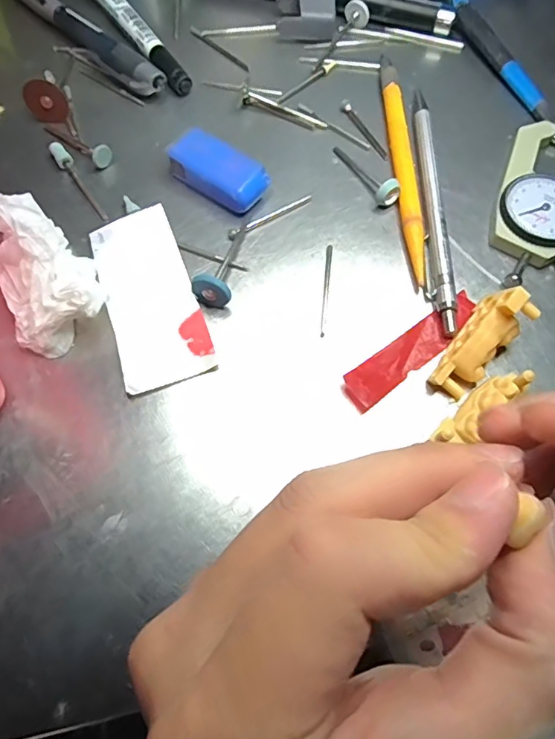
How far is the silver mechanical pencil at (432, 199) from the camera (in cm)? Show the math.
Opposite edges: (423, 96), (446, 336)
True size across the line of sight ≈ 11.0 cm
Size in pixels = √((446 − 423)² + (336 − 96)²) = 241 px
Focal length ≈ 510 px
Distance = focal length × true size ÷ size in pixels = 510 × 11.0 ÷ 241 = 23.3 cm
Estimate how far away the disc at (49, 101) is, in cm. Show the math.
Opposite edges: (24, 101), (67, 101)
True size across the line of sight ≈ 2.1 cm
Size in pixels = 67 − 24 = 43 px
Distance = focal length × true size ÷ size in pixels = 510 × 2.1 ÷ 43 = 24.9 cm
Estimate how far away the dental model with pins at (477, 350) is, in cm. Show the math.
Opposite edges: (523, 287), (432, 387)
True size across the line of sight ≈ 5.3 cm
Size in pixels = √((523 − 432)² + (387 − 287)²) = 135 px
Distance = focal length × true size ÷ size in pixels = 510 × 5.3 ÷ 135 = 20.0 cm
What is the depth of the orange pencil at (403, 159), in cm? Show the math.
Opposite edges: (387, 59), (422, 288)
True size across the line of sight ≈ 10.9 cm
Size in pixels = √((422 − 387)² + (288 − 59)²) = 232 px
Distance = focal length × true size ÷ size in pixels = 510 × 10.9 ÷ 232 = 24.0 cm
